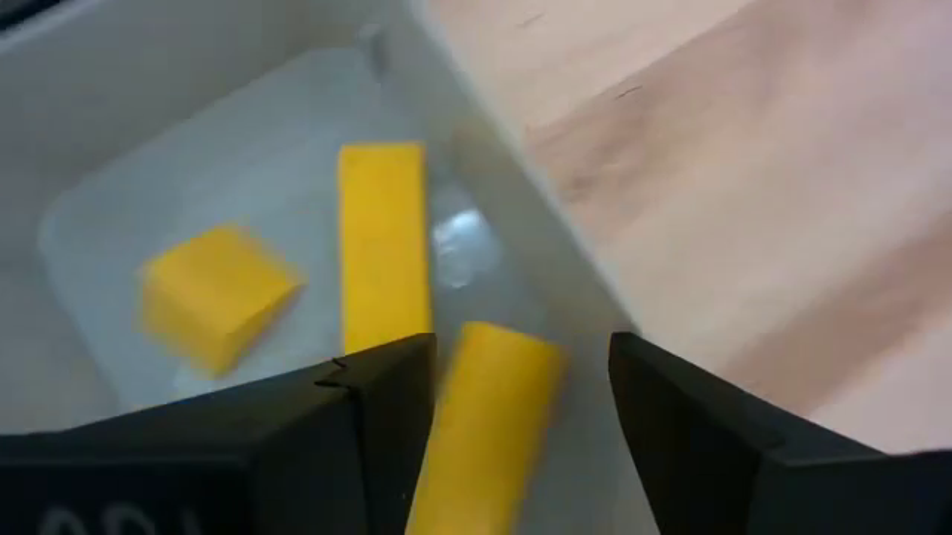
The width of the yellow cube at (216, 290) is 3.5 cm.
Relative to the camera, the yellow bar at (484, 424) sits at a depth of 11.9 cm.
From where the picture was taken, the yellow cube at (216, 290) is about 13.5 cm away.
